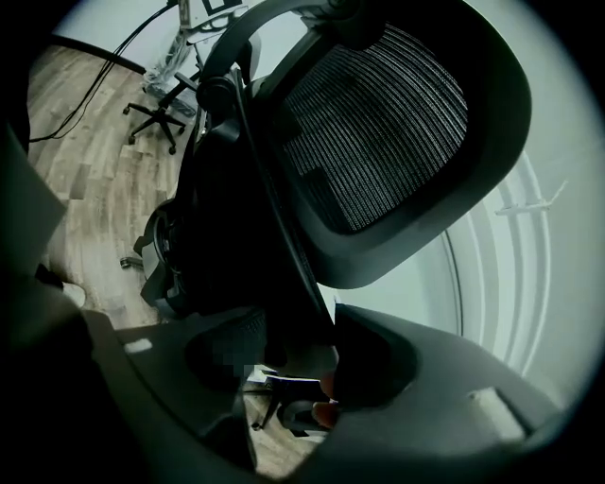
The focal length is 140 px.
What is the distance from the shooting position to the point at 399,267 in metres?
1.03

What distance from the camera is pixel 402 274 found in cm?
102.0

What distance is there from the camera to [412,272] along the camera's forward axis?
3.249 ft

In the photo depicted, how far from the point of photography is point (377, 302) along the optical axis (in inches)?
43.10

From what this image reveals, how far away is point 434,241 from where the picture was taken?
3.016ft

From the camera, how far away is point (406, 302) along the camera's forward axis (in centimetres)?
100.5

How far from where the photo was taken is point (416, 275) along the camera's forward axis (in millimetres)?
979

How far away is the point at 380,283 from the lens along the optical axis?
1.08 m

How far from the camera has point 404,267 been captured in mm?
1015
